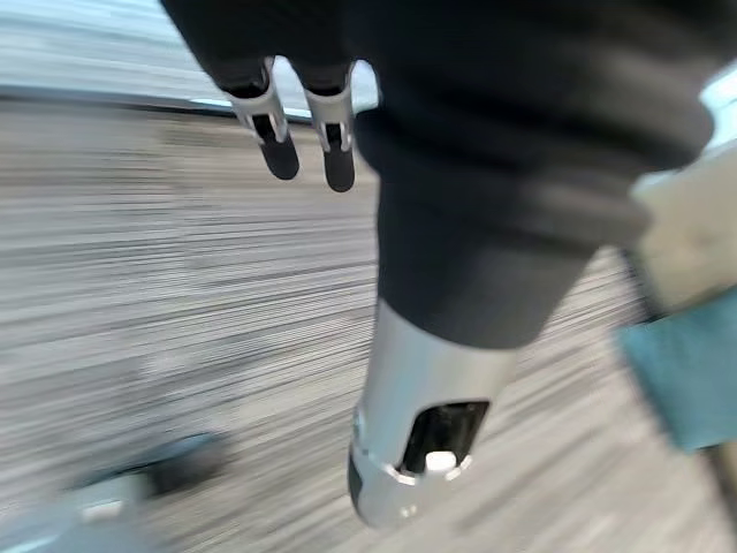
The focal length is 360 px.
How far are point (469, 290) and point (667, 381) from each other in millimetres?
1269

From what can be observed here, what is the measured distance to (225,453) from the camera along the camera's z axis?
52.8 centimetres

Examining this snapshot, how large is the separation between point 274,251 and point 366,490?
1.878ft

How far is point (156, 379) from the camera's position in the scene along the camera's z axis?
0.515 meters

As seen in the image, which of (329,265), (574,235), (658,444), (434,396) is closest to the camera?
(574,235)

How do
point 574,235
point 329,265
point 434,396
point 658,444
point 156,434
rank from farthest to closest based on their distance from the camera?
point 658,444
point 329,265
point 156,434
point 434,396
point 574,235

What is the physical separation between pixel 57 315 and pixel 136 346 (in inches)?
4.04

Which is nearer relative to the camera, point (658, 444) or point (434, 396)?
point (434, 396)

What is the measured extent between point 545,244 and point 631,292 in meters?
1.295

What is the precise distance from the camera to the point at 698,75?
0.051 meters

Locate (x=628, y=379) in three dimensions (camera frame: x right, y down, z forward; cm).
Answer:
(69.0, 22.6, 99.3)

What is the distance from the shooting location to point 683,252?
1.097 m

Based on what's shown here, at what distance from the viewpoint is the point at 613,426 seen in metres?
0.916

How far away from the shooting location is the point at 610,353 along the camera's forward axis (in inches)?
38.77

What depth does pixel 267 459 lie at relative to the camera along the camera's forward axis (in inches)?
21.70

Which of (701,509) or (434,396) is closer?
(434,396)

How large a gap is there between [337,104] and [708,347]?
1.232 m

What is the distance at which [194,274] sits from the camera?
1.882 feet

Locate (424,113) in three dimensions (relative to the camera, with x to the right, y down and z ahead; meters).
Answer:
(0.008, -0.030, 0.059)

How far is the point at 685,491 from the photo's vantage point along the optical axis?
38.18 inches

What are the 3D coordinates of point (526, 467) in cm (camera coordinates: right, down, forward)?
(32.3, 36.6, 77.8)

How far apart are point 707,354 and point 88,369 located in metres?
1.360

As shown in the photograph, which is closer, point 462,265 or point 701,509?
point 462,265
